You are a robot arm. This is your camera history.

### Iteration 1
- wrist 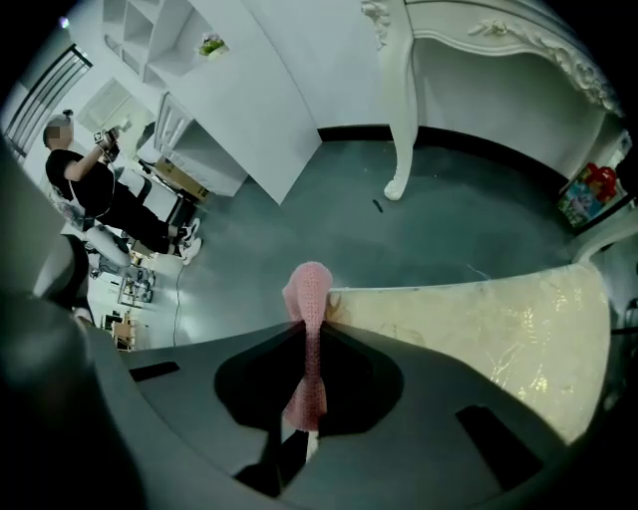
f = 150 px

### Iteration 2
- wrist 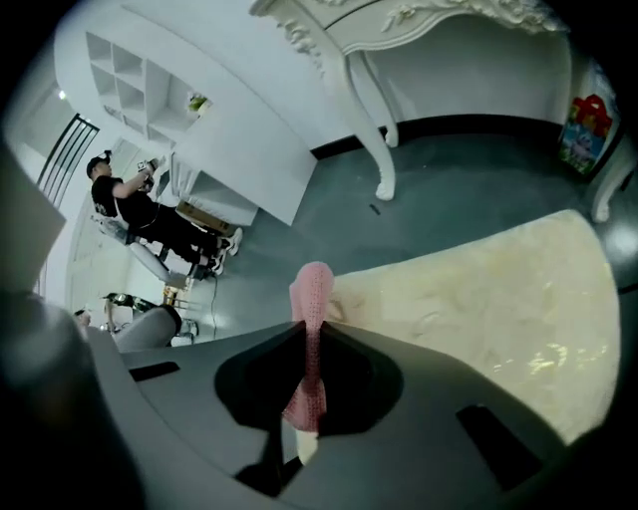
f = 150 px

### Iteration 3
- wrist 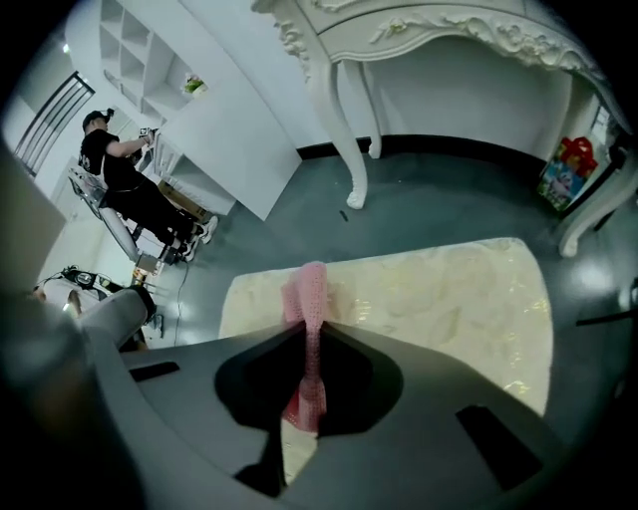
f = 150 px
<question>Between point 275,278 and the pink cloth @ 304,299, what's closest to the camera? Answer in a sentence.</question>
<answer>The pink cloth @ 304,299 is closest.</answer>
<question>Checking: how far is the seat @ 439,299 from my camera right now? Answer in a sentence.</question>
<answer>That's 3.1 inches.</answer>
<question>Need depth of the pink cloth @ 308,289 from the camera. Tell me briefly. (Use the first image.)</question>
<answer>Looks like 4.1 inches.</answer>
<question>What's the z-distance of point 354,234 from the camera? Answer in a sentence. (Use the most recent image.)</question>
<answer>That's 24.5 inches.</answer>
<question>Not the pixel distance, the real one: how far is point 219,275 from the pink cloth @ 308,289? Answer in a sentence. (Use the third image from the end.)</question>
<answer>My estimate is 38.8 inches.</answer>
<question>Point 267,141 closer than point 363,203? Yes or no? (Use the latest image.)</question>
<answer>No</answer>
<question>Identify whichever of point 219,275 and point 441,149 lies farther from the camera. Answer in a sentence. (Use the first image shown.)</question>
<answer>It's point 219,275.</answer>
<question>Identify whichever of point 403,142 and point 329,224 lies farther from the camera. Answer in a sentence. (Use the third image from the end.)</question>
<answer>The farther one is point 329,224.</answer>
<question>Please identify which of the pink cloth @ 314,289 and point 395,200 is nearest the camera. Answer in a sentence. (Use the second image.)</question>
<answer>The pink cloth @ 314,289 is closest.</answer>
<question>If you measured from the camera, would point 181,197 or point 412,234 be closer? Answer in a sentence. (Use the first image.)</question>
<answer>Point 412,234 sits closer.</answer>
